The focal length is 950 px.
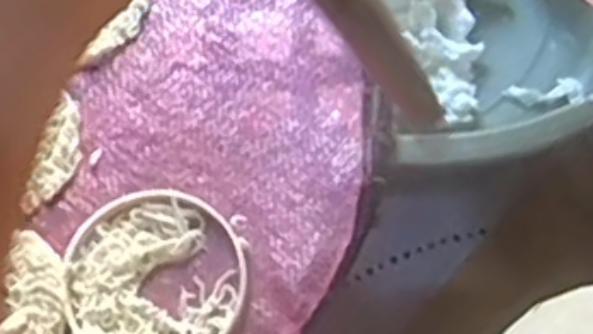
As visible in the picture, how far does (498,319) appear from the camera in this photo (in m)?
0.647

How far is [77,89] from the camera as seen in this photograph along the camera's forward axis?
1.645ft

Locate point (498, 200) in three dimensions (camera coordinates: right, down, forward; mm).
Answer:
(141, 23, 654)

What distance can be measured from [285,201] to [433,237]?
0.207 m

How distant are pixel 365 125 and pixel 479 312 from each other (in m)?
0.225

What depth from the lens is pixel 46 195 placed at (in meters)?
0.482

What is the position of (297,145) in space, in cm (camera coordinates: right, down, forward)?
(0.1, -1.1, 48.4)

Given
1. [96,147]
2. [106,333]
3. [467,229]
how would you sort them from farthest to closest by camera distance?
[467,229] → [96,147] → [106,333]

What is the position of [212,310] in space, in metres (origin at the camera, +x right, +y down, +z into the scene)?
(-0.040, 0.068, 0.452)

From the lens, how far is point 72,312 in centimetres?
45.1

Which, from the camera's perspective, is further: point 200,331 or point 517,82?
point 517,82

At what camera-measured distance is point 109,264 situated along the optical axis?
18.10 inches

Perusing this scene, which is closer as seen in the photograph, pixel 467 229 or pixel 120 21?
pixel 120 21

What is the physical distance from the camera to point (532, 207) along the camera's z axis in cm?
65.5

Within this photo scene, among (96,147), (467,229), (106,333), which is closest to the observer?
(106,333)

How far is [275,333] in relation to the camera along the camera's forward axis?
44.4 cm

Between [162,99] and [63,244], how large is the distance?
0.294 ft

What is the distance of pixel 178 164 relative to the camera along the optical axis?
0.486 m

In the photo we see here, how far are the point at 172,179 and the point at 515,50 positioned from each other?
0.326 meters

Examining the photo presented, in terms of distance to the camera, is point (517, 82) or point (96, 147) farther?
point (517, 82)

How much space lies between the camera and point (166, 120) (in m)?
0.495

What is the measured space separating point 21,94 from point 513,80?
0.534 meters

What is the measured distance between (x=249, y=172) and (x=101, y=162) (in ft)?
0.247
